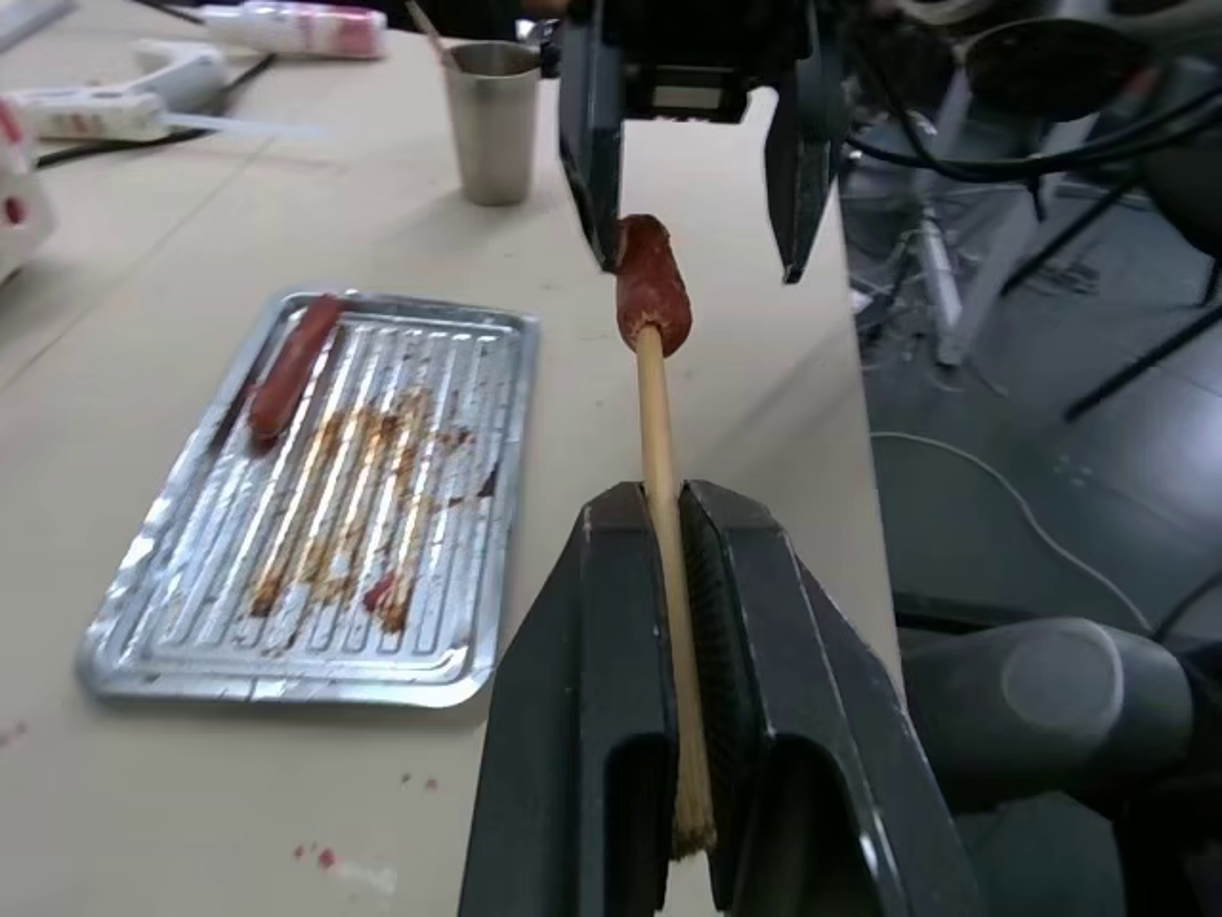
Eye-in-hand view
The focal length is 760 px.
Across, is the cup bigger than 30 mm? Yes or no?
Yes
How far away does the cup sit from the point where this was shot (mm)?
451
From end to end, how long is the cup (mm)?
106
